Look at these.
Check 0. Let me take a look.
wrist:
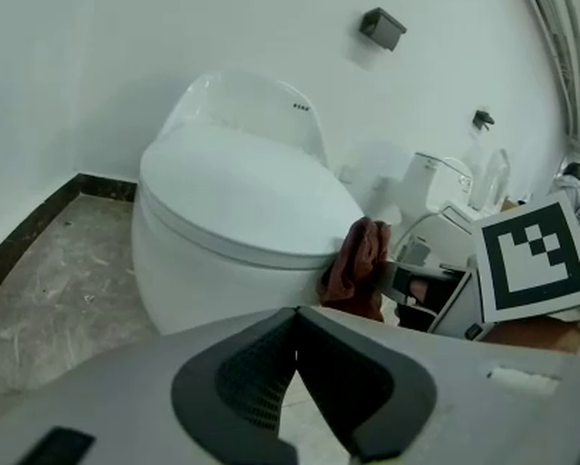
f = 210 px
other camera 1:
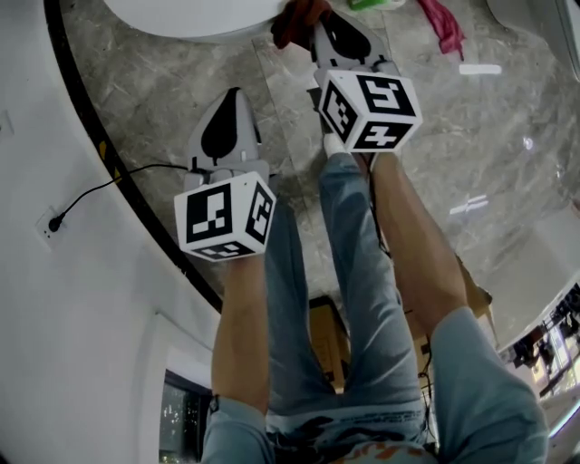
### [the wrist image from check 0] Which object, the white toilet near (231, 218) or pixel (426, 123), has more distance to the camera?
Pixel (426, 123).

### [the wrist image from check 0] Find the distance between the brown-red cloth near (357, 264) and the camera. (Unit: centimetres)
19.5 centimetres.

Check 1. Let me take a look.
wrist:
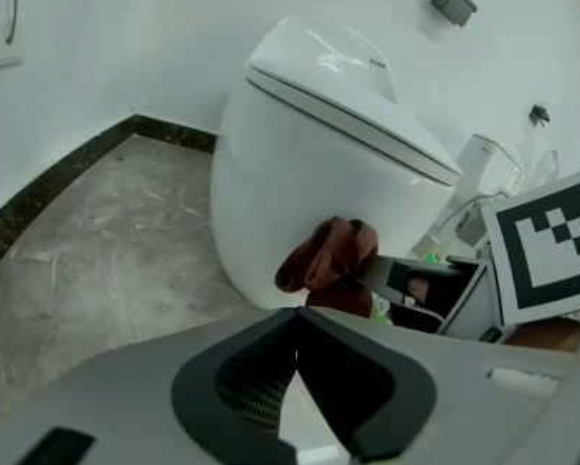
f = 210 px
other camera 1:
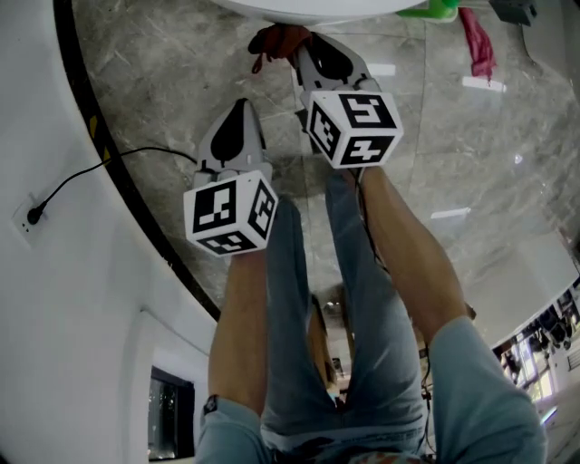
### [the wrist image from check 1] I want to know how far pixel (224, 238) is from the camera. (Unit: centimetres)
33.8 centimetres.

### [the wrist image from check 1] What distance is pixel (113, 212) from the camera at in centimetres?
47.8 centimetres.

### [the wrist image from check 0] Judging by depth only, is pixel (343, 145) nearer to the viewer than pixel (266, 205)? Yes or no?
No.

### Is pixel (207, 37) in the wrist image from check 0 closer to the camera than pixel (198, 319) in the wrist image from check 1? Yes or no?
No.

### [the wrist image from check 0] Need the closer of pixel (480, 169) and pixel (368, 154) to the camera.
Pixel (368, 154).

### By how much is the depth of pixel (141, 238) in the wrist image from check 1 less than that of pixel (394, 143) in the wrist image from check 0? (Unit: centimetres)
56.8 centimetres.

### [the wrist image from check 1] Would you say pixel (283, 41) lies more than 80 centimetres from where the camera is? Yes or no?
No.

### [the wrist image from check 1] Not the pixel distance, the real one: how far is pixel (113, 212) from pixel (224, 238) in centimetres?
38.9 centimetres.

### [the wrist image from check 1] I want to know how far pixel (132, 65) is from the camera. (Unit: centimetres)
56.6 centimetres.

